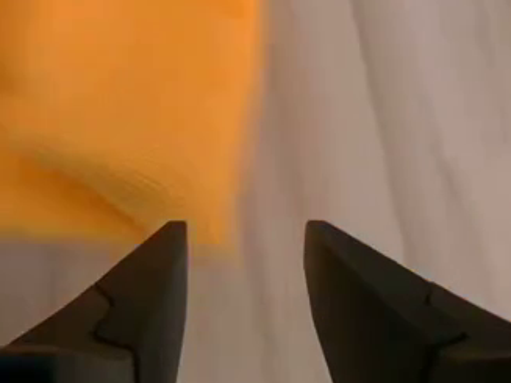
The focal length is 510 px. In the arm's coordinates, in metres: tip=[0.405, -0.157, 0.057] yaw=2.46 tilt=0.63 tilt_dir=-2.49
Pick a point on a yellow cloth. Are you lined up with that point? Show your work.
Yellow cloth: at (58, 127)
Spot straight below the gripper: (210, 253)
Gap right in the image: about -0.051 m
Gap up in the image: about 0.040 m
Image right, in the arm's axes = (cos(yaw), sin(yaw)) = (cos(2.46), sin(2.46)) = (-0.777, 0.630)
Image up, in the arm's axes = (-sin(yaw), cos(yaw)) = (-0.630, -0.777)
Move = gap right * image right + gap up * image up = -0.051 * (-0.777, 0.630) + 0.040 * (-0.630, -0.777) = (0.014, -0.063) m
Goal = tip + move = (0.405, -0.157) + (0.014, -0.063) = (0.419, -0.220) m
Length of the move = sqrt(0.014^2 + (-0.063)^2) = 0.065 m
Lined up (within 0.02 m)? 0.065 >= 0.02, so no
